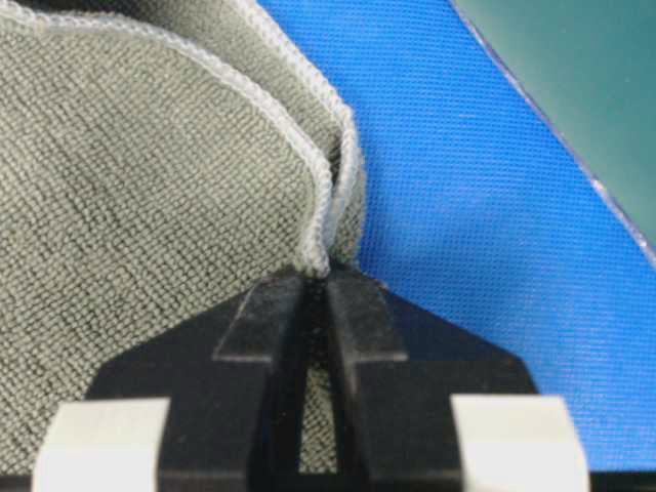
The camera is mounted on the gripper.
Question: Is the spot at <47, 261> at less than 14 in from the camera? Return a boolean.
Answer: True

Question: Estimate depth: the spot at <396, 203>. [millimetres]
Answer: Maybe 165 mm.

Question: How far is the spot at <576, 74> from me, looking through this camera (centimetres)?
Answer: 16.4 cm or so.

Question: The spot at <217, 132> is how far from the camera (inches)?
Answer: It's 6.7 in away.

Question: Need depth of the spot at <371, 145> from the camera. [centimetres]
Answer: Around 16.5 cm.

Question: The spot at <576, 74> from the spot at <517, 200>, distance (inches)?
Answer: The distance is about 1.3 in.

